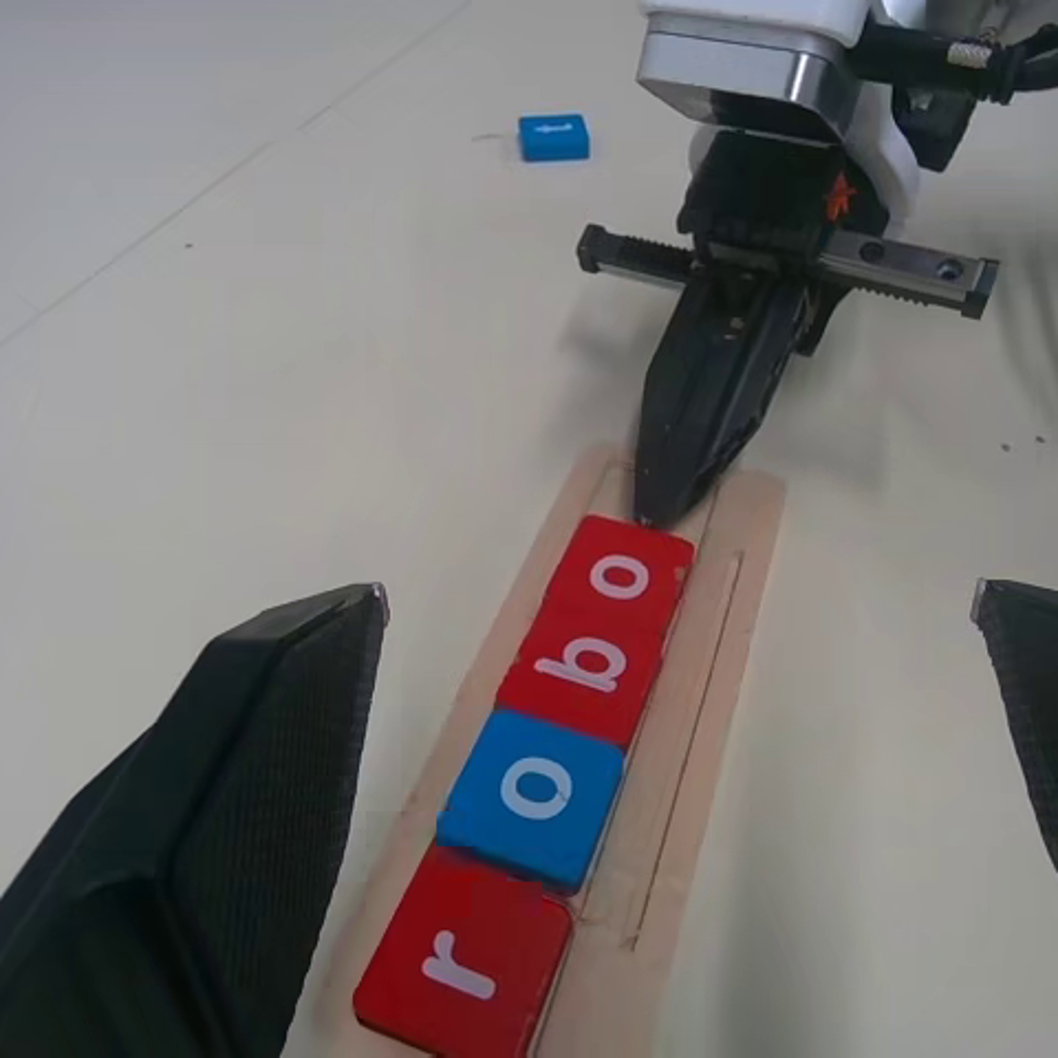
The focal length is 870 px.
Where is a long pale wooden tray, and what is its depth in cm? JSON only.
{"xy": [605, 1001], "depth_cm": 15.9}
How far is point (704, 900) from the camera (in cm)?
17.2
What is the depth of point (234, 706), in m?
0.069
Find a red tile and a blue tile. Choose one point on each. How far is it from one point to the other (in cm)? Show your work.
Red tile: pixel (459, 979), depth ~ 15.7 cm
Blue tile: pixel (536, 787), depth ~ 18.1 cm
Difference across the image ~ 3.1 cm
Depth difference = 18.1 - 15.7 = 2.4 cm
Total distance = sqrt(difference across the image**2 + depth difference**2) = sqrt(3.1**2 + 2.4**2) = 3.9 cm
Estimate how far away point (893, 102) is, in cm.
21.6
